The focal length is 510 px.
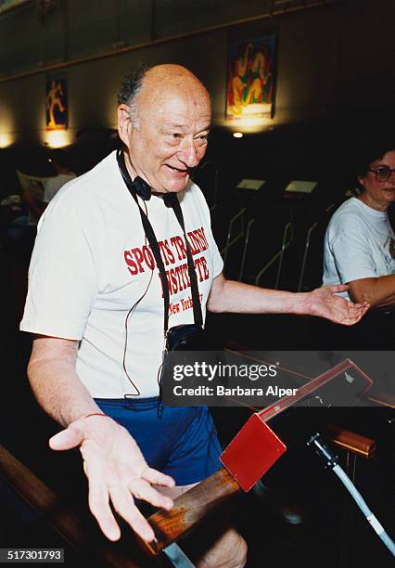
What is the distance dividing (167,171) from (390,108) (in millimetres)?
5598

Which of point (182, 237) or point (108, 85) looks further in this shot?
point (108, 85)

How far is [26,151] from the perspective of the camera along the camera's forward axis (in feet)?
43.7

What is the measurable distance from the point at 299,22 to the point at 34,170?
318 inches

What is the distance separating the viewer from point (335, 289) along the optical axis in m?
1.72

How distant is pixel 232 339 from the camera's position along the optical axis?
421cm

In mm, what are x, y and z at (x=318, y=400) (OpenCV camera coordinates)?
(213, 205, 892)

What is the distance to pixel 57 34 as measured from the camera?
11.3 meters

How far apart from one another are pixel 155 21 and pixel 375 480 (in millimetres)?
9083

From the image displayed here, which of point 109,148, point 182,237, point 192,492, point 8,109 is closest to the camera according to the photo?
point 192,492

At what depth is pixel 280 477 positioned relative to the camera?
2.23 metres

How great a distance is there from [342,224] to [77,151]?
930cm

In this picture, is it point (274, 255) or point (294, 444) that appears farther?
point (274, 255)

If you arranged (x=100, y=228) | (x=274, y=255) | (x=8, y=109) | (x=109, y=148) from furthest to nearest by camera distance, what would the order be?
(x=8, y=109) > (x=109, y=148) > (x=274, y=255) > (x=100, y=228)

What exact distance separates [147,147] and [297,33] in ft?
21.7

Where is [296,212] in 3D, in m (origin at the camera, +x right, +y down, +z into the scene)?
(1.25, -0.91, 6.43)

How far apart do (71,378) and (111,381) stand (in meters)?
0.32

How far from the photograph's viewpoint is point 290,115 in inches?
285

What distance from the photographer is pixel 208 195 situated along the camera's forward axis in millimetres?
7684

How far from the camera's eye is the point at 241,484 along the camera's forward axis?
782 millimetres

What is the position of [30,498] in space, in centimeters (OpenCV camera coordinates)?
(-34, 44, 104)

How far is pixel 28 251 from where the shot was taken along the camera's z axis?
4727 millimetres

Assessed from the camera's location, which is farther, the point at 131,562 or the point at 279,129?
the point at 279,129
